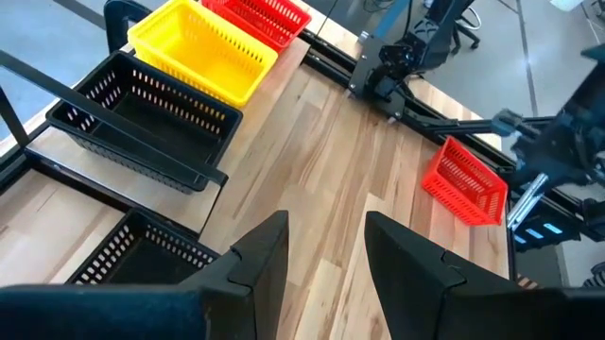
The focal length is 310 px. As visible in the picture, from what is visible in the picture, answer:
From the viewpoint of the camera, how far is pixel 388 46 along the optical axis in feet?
1.790

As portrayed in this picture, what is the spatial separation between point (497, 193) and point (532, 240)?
11.95 inches

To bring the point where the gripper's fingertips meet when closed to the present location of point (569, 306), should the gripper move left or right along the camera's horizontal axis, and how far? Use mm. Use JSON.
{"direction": "right", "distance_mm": 21}

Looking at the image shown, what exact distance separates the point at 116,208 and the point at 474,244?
0.583 meters

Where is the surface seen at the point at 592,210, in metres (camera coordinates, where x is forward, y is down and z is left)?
(0.716, 0.088, -0.680)

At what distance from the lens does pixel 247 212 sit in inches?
16.68

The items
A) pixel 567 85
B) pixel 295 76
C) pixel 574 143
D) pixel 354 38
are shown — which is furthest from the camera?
pixel 567 85

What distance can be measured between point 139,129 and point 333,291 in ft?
1.049

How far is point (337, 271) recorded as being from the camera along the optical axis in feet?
1.433

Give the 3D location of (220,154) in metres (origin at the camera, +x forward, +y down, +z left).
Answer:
(0.332, -0.020, 0.091)

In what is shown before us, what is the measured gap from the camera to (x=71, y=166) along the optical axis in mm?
321

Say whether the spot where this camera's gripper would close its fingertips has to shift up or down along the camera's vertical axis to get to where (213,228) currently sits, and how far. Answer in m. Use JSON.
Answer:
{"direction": "down", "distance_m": 0.052}

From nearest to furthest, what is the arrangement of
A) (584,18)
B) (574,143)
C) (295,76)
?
(574,143), (295,76), (584,18)

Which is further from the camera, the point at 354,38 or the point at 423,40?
the point at 354,38

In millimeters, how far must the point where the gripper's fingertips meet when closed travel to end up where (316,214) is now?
358

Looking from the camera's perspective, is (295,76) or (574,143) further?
(295,76)

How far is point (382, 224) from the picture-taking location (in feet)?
0.303

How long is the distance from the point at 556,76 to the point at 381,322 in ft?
14.086

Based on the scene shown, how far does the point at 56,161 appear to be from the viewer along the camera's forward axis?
0.318 meters

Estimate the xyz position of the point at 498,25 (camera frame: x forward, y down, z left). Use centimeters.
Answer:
(354.4, -173.4, -227.1)

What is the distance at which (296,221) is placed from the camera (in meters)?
0.447

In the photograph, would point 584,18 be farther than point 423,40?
Yes

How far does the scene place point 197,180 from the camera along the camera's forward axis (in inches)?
12.49

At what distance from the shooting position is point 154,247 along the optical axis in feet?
1.170

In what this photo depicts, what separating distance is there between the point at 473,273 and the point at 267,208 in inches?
15.22

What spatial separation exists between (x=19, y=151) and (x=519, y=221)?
0.825 meters

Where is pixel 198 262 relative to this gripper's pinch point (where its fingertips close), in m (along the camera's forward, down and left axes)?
(0.246, 0.085, 0.134)
